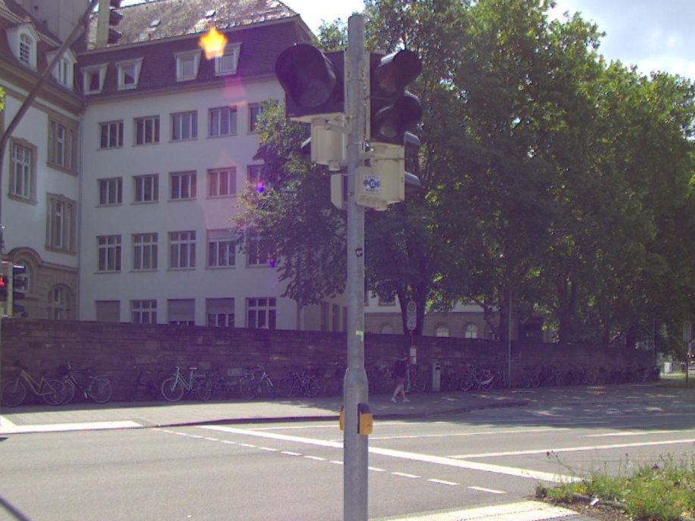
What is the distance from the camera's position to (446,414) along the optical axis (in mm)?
18822

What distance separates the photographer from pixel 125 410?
17284 mm

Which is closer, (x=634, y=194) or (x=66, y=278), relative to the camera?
(x=634, y=194)

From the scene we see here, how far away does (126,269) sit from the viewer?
1576 inches

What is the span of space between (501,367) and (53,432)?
84.1 ft

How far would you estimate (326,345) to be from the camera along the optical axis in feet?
89.4

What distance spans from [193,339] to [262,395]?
284cm

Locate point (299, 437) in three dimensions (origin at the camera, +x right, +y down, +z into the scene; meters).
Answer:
(-0.81, 2.86, 12.31)

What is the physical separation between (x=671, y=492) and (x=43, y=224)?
3779 cm

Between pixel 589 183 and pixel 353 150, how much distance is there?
28764 mm

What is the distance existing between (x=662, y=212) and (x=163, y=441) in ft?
102

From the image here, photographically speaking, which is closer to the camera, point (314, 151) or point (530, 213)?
point (314, 151)

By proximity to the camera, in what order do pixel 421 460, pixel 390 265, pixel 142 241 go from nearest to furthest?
pixel 421 460
pixel 390 265
pixel 142 241

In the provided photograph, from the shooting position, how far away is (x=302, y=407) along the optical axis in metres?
19.1

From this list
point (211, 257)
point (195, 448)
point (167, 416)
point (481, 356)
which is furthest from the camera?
point (211, 257)

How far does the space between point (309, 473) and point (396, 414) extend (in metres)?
10.8

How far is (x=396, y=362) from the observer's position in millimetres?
24729

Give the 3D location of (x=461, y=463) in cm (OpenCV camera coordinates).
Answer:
(142, 244, 927)

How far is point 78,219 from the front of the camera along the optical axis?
135 feet

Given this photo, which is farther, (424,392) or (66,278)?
(66,278)

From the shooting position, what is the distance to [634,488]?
672 centimetres

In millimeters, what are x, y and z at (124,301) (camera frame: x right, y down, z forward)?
(-12242, 2122, 39883)

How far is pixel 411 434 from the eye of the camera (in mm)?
13304
